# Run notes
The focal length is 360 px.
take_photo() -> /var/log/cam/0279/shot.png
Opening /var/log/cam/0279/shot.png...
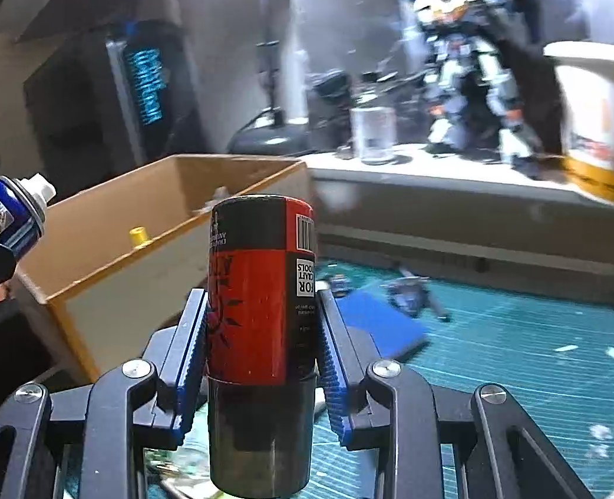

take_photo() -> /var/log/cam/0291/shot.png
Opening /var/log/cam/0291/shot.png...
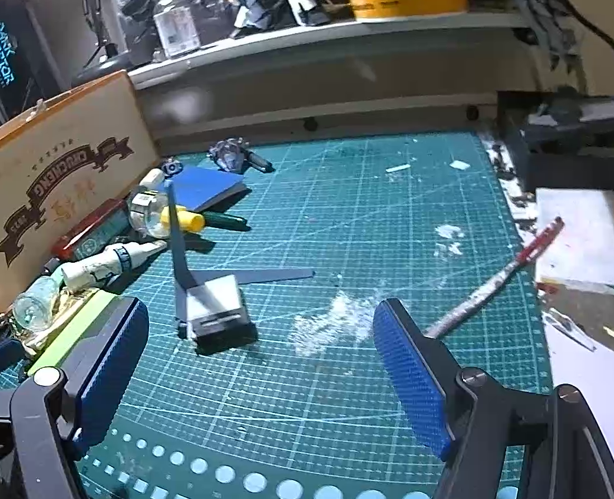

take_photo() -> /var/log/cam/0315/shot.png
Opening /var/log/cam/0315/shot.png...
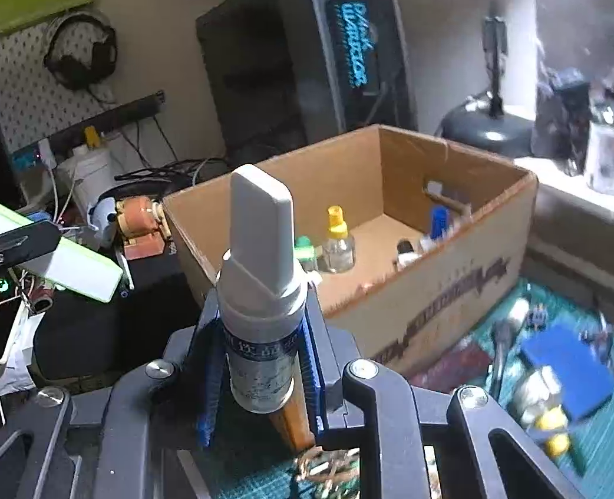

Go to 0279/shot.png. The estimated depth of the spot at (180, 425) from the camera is 2.6 in.
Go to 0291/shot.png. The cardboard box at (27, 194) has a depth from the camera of 11.5 in.
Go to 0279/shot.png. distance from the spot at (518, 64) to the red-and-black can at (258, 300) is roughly 16.1 in
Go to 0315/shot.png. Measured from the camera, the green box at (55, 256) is 6.8 in away.
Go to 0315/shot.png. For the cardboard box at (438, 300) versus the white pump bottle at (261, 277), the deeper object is the cardboard box.
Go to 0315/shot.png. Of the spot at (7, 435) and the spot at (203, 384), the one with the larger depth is the spot at (203, 384).
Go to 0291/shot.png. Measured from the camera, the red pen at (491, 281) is 8.7 in away.
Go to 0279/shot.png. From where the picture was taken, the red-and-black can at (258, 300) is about 3.4 in away.
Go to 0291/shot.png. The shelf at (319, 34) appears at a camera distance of 13.8 in.
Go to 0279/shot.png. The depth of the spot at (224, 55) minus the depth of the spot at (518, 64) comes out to 11.6 in.
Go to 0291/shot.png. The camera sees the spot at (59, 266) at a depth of 11.3 in.
